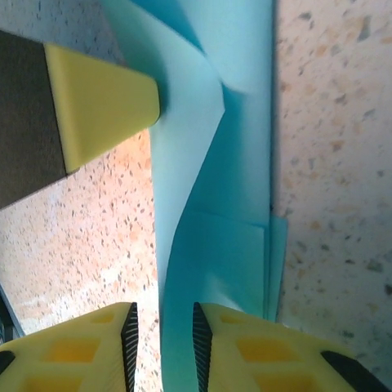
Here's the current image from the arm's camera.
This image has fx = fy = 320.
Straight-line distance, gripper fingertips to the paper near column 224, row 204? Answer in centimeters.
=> 3.9
